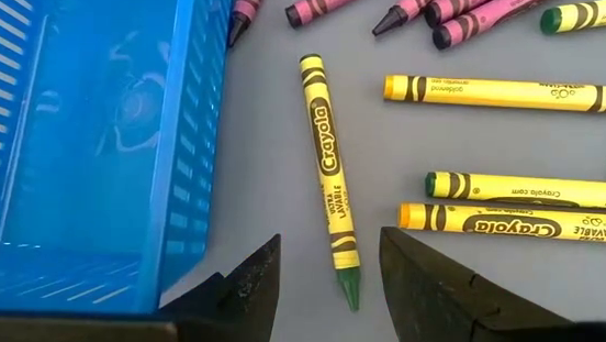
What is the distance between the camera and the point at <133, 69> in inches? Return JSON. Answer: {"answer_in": 6}
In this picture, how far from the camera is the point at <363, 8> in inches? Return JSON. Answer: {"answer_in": 6}
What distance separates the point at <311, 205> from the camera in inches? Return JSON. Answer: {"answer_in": 5}
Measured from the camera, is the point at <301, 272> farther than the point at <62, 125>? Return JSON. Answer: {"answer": false}
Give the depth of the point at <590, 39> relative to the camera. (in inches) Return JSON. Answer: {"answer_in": 5}
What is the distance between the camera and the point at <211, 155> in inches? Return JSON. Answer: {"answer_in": 5}
